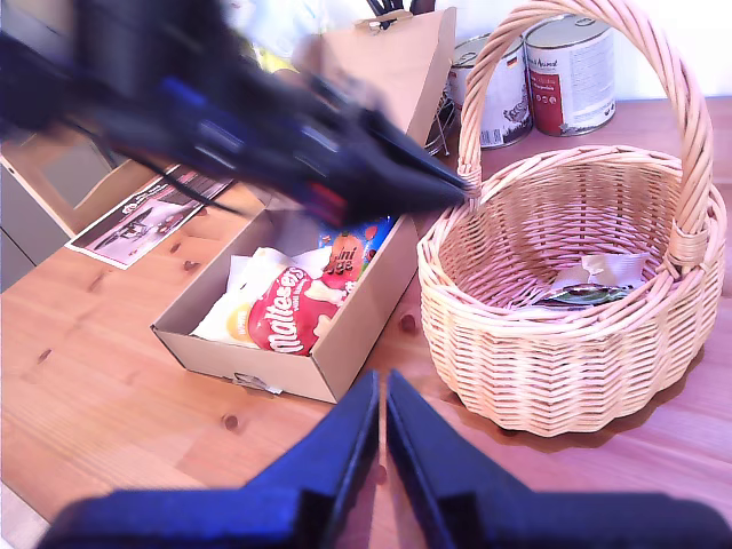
Compute the depth difference, the point at column 300, row 299 minus the point at column 428, row 446. Report lengths in mm. No need to be exact. -> 395
How much farther than the point at column 613, row 392 is the point at column 295, row 278 from the camera (mm)? No need to be exact. -> 187
What is the direct line distance between the point at column 613, row 392 and the point at column 164, row 447 (mm)? No need to be exact. -> 382
The point at column 164, row 447 farther than the point at column 432, row 189 by (mm)? No need to be exact. -> 193
